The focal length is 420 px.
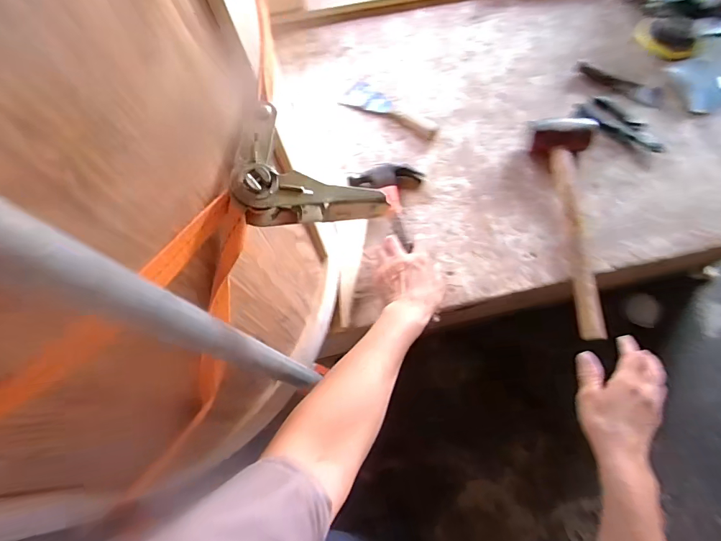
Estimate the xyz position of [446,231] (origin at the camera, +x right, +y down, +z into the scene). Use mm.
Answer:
(144, -64, 679)

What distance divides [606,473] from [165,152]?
19.49 inches

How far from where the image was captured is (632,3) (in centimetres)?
71.3

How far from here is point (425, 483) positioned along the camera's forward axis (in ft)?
4.092

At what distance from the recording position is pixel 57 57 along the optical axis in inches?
6.64

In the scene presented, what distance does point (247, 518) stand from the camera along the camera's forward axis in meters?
0.254

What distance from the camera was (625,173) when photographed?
2.203 feet

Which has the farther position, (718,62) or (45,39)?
(718,62)

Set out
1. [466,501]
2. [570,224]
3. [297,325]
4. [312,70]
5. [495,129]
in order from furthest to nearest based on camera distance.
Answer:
[466,501] > [312,70] > [495,129] > [570,224] > [297,325]

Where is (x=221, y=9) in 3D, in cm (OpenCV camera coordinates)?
(-8.1, -15.5, 25.5)

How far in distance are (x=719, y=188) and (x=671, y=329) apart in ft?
3.424

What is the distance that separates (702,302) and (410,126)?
137.1 centimetres

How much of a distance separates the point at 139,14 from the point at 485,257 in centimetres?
55.3

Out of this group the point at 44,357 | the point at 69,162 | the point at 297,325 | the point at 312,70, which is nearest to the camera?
the point at 69,162

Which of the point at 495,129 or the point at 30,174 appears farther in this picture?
the point at 495,129

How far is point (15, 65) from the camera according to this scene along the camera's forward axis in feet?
0.516

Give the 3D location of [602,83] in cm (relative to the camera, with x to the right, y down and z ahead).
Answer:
(45.0, -34.6, 74.7)

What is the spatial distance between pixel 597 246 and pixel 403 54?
524 mm

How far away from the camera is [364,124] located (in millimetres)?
781

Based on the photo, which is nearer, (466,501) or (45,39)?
(45,39)

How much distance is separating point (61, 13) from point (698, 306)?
1.871 m

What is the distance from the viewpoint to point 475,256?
0.656 m

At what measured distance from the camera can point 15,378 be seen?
0.220 meters
